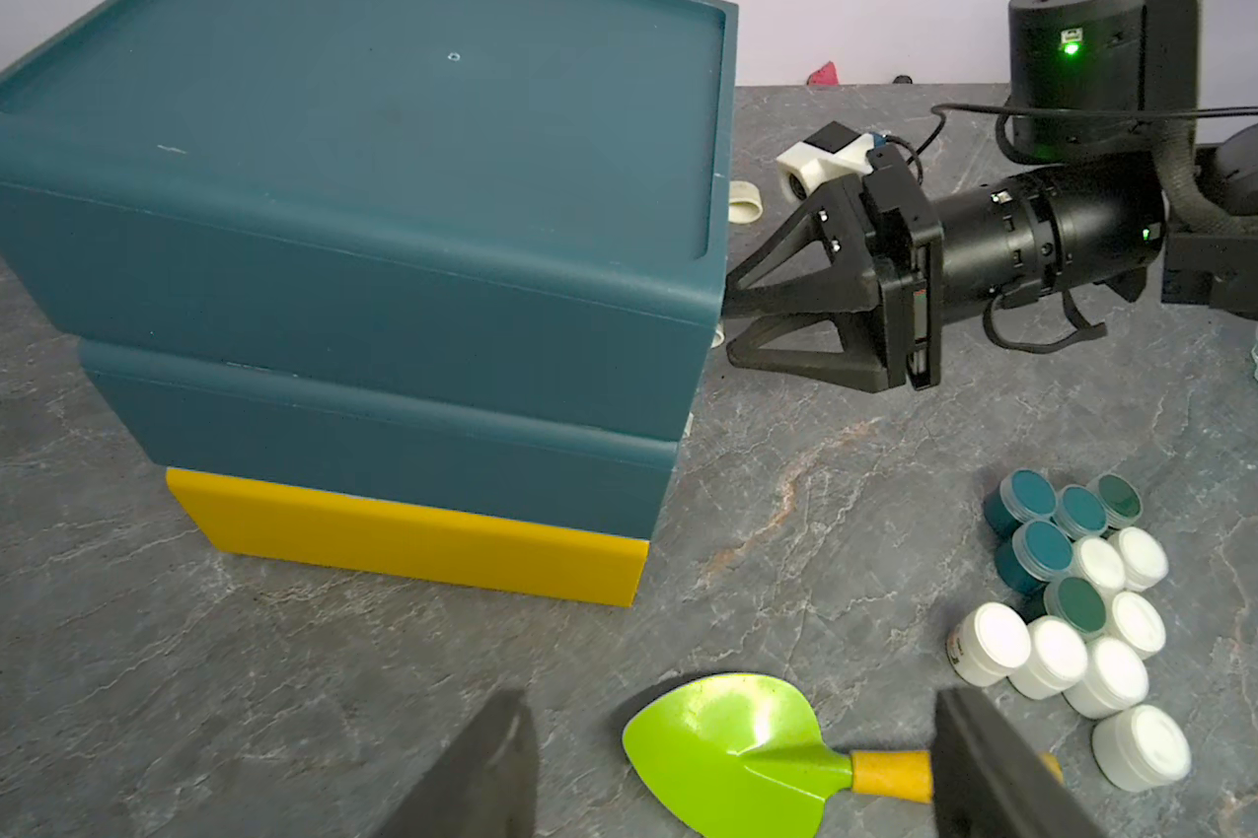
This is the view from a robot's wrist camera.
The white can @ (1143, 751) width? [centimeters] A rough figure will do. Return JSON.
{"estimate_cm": 5}
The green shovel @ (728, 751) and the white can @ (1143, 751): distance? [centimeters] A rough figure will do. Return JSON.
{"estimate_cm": 22}
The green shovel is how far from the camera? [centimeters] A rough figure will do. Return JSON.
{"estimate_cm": 32}
